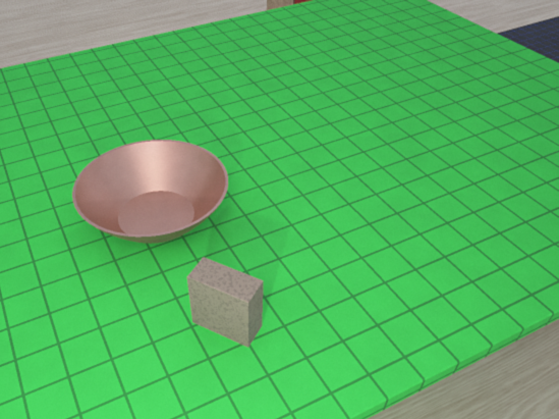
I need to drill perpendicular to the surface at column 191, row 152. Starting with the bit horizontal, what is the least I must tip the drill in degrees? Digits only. 33
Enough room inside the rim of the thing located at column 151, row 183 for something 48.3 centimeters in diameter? no
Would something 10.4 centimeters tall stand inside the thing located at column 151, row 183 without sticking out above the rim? no
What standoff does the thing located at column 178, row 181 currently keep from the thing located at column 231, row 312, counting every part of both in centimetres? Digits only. 8.6
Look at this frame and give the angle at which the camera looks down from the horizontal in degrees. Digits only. 41
